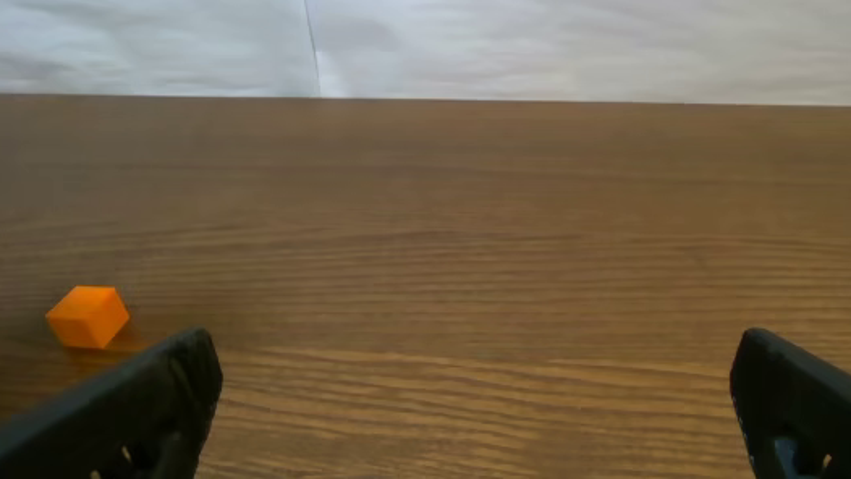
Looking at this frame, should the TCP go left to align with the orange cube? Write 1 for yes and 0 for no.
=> 1
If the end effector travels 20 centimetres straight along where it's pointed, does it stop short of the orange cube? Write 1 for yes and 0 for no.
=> 0
